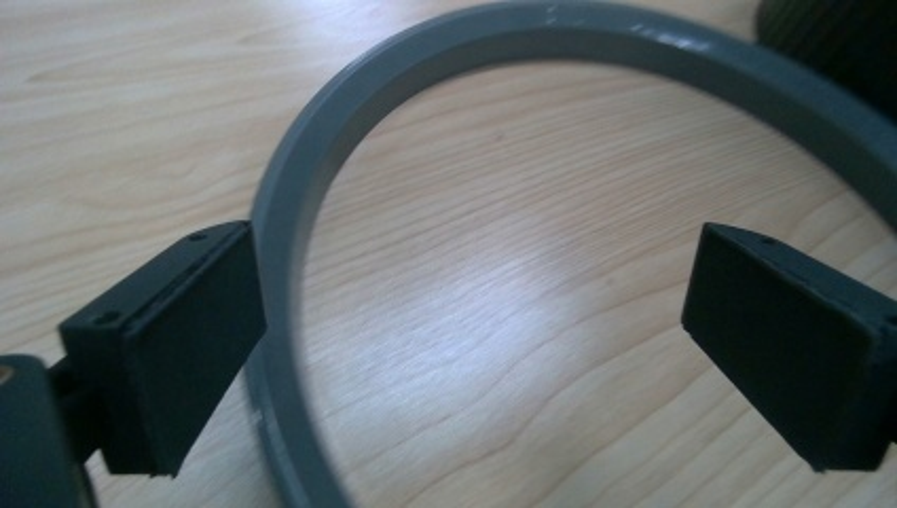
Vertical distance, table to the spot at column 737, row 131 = 0 millimetres
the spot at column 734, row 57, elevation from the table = 17 millimetres
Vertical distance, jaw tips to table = 37 millimetres
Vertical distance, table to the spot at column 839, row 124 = 15 millimetres
